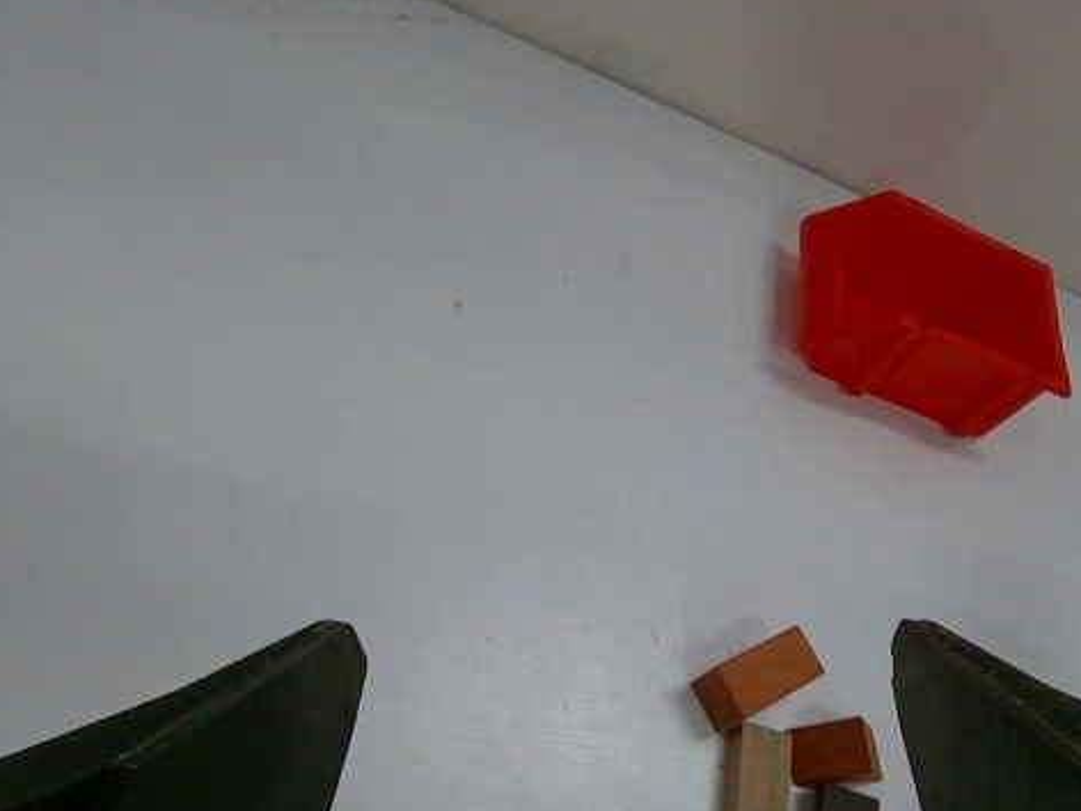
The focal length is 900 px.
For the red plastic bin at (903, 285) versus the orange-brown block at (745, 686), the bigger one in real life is the red plastic bin.
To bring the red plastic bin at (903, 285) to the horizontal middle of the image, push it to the left.
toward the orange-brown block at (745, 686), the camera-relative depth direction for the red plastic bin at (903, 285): closer
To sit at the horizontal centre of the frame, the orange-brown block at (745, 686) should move left.
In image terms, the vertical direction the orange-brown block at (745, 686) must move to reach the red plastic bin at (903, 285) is up.
